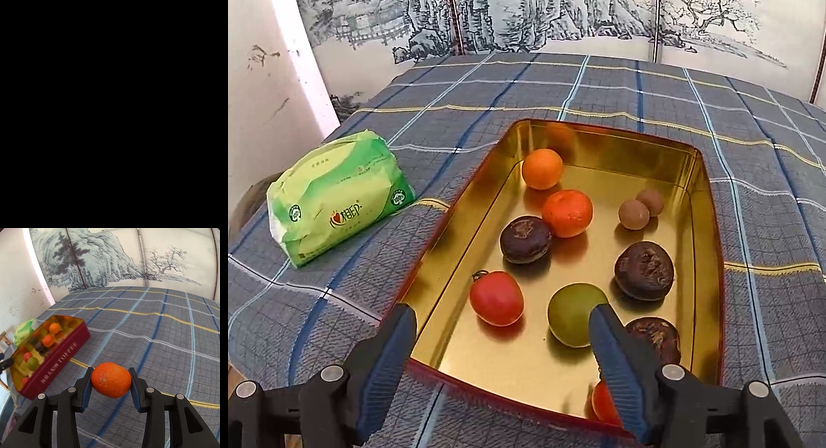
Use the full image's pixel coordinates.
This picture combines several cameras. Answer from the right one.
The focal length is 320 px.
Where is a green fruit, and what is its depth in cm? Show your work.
Location: (573, 312)
Edges: (561, 344), (587, 283)
Apparent size = sqrt((587 - 561)^2 + (344 - 283)^2) = 66 px
True size ≈ 3.8 cm
Distance = focal length * true size / apparent size = 320 * 3.8 / 66 = 18.4 cm
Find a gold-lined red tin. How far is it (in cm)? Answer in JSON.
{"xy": [708, 206], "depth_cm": 20.1}
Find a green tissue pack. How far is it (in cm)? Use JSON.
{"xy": [340, 199], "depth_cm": 24.7}
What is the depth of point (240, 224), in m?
0.673
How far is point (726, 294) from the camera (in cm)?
19.4
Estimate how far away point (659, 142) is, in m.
0.254
